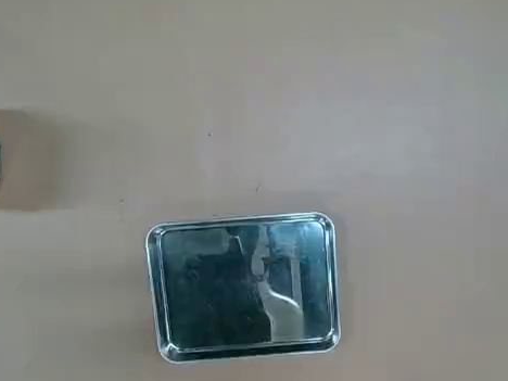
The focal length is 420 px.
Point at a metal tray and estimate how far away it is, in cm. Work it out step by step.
Pixel: (245, 286)
Edges: (152, 294), (336, 280)
Size in pixels = √((336 − 152)² + (294 − 280)²) = 185 px
Physical size ≈ 26.8 cm
Depth = focal length × physical size / size in pixels = 420 × 26.8 / 185 = 60.8 cm
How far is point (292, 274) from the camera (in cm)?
61.0
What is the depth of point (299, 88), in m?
0.583
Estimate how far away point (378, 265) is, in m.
0.617
